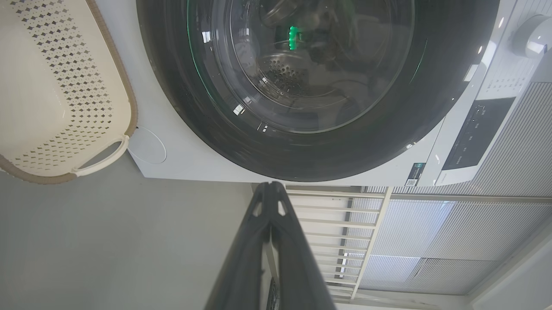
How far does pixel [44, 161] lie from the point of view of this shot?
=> 301 millimetres.
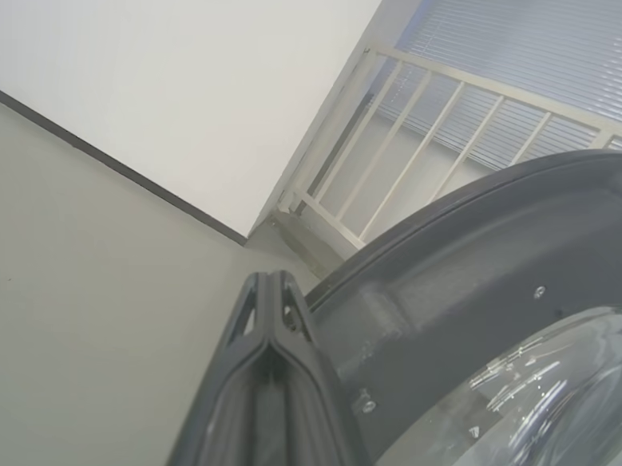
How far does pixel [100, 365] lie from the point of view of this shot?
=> 698 millimetres.
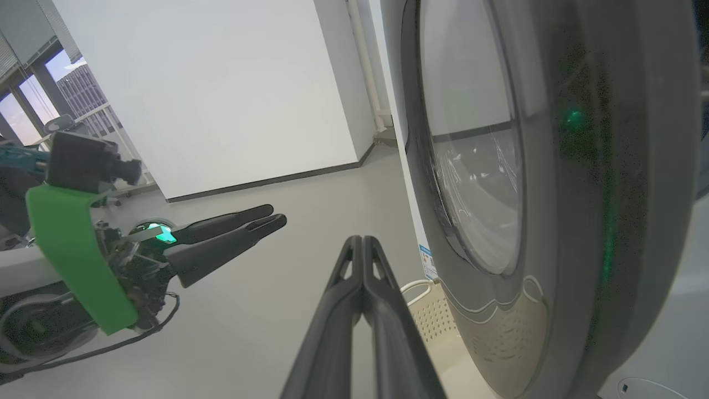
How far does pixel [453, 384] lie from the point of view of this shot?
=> 452 millimetres.
